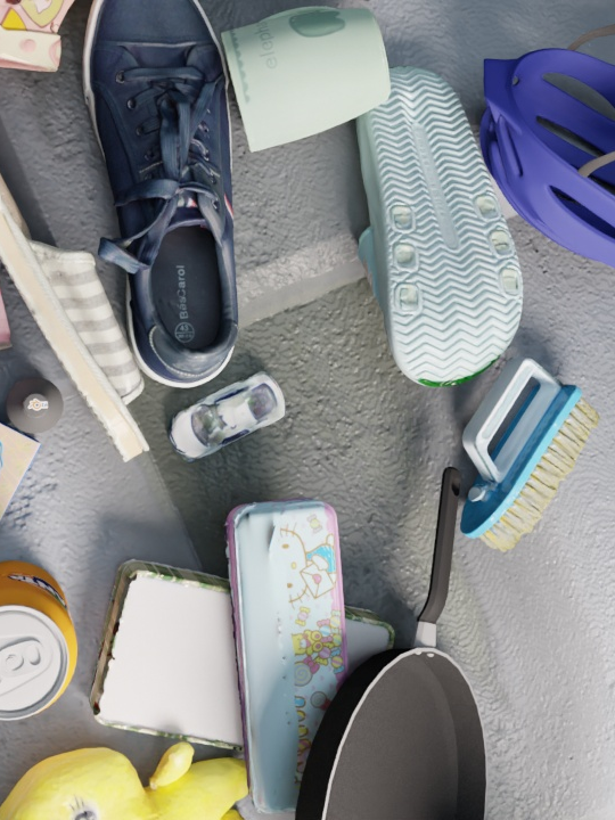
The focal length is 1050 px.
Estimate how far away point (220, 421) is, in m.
0.74
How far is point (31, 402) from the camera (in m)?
0.67
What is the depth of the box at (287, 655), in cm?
71.3
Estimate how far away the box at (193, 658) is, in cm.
75.1
